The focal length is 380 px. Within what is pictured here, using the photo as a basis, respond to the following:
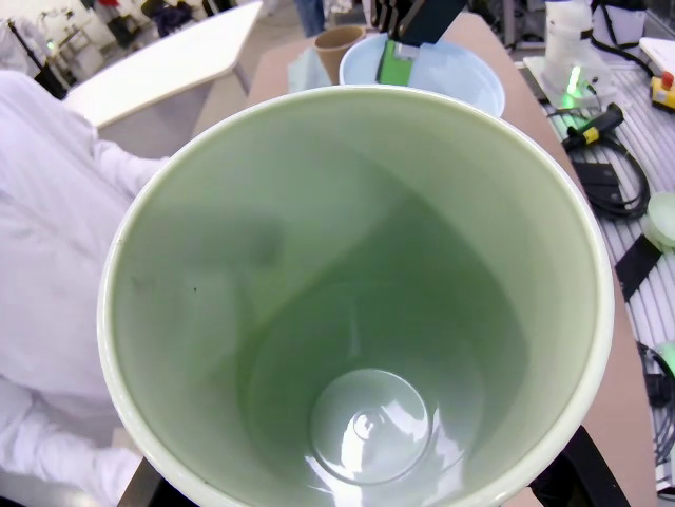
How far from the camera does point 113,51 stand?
4022mm

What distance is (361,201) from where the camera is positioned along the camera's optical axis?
0.422 feet

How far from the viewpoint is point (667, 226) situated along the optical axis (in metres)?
0.51

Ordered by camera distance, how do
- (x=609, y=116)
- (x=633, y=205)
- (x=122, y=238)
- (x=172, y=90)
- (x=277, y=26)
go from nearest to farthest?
1. (x=122, y=238)
2. (x=633, y=205)
3. (x=609, y=116)
4. (x=172, y=90)
5. (x=277, y=26)

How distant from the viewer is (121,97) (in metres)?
1.15

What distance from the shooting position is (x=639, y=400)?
12.89 inches

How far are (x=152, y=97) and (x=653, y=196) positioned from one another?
1.35 m

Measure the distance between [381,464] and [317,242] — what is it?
0.10 meters

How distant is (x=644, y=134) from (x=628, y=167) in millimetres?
149

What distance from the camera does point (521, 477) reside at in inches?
2.14

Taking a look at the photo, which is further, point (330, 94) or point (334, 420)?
point (334, 420)

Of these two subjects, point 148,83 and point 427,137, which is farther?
point 148,83

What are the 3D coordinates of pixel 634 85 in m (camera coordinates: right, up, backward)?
(0.822, 0.482, -0.753)

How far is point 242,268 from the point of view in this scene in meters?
0.12

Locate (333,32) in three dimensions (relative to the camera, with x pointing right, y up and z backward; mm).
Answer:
(-7, 389, -581)

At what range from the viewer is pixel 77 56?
3.76m

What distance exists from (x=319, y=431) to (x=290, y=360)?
0.04 meters

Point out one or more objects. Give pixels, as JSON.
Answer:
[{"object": "cup", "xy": [359, 306]}]
